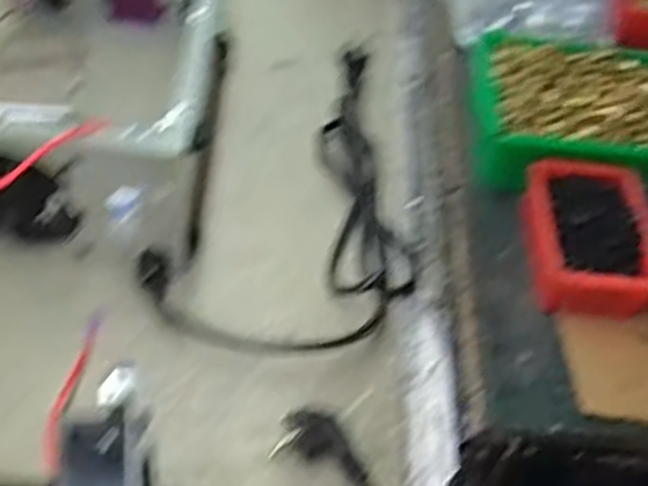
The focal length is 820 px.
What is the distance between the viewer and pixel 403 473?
63.3 centimetres

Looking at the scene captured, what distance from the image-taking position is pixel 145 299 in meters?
0.680

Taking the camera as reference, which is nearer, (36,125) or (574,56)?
(36,125)

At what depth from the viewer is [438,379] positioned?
0.687 meters

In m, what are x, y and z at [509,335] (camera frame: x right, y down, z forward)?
(0.159, 0.080, 0.711)

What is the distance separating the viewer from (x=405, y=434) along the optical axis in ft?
2.161

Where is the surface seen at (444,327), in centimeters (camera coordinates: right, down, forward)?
(10.6, 7.4, 72.6)

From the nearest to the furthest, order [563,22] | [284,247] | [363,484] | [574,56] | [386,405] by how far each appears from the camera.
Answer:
[363,484] < [386,405] < [284,247] < [574,56] < [563,22]

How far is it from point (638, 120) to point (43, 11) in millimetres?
642

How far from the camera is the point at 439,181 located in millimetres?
861

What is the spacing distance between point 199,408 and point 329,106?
0.374 m

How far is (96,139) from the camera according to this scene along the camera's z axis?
61.1cm

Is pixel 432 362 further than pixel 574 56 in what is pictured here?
No

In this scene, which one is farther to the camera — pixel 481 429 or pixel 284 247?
pixel 284 247

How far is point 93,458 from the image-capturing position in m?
0.382

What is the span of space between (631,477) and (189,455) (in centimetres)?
35.4

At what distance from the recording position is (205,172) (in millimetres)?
791

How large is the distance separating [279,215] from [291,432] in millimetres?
227

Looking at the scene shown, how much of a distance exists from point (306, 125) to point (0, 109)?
0.331 metres

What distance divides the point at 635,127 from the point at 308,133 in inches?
12.79

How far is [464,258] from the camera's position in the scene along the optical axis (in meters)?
0.780

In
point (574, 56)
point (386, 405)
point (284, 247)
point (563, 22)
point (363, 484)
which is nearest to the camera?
point (363, 484)

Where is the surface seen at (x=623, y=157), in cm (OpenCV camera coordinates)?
(28.8, -8.3, 80.5)
